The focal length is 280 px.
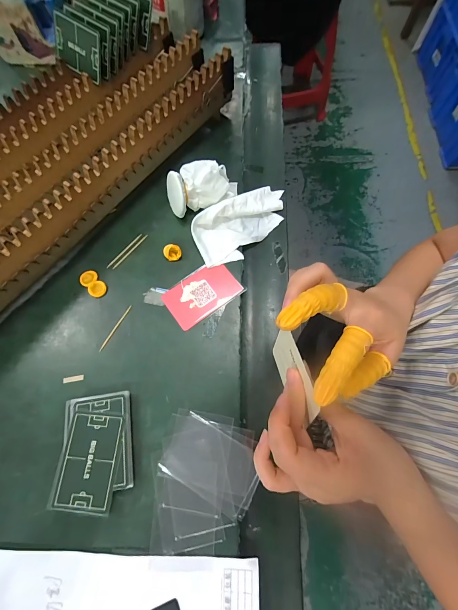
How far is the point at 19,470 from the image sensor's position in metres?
0.27

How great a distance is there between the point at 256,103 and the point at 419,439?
1.642 ft

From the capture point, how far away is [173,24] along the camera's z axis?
1.564ft

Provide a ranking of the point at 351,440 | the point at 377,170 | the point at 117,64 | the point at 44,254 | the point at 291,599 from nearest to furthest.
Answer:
the point at 351,440
the point at 291,599
the point at 44,254
the point at 117,64
the point at 377,170

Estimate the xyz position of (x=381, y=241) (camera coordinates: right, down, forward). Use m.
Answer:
(0.661, -0.275, 1.202)

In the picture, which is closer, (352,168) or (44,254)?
(44,254)

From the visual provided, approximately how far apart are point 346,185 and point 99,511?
1439mm

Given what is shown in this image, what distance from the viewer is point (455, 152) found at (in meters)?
1.25

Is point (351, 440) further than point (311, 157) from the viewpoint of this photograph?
No

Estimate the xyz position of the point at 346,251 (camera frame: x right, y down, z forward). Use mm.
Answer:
(501, -229, 1185)

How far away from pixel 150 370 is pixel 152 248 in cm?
15.4

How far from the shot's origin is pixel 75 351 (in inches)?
12.39

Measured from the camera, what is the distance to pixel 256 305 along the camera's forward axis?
33.8 centimetres

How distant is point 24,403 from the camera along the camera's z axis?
0.967 ft

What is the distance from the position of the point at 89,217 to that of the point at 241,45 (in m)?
0.41

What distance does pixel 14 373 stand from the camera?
1.003ft

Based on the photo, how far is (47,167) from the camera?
319mm

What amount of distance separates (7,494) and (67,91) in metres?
0.45

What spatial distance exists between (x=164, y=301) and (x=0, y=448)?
220 mm

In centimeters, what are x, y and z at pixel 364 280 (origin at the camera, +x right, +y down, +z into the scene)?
(56.2, -10.0, 115.7)

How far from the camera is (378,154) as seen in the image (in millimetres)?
1356

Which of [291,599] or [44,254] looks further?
[44,254]

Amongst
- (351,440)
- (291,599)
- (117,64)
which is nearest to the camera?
(351,440)
